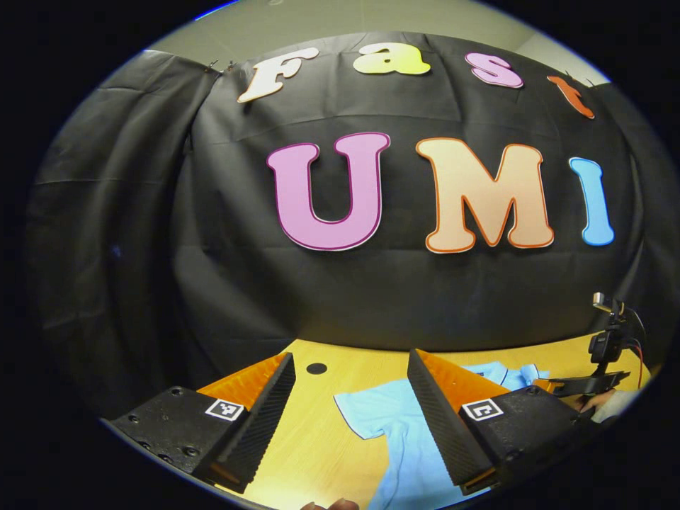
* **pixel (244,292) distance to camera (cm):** 61.2
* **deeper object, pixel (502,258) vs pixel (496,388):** pixel (502,258)
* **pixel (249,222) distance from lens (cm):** 55.4
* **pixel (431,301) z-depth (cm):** 47.1
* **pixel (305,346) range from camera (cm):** 59.5
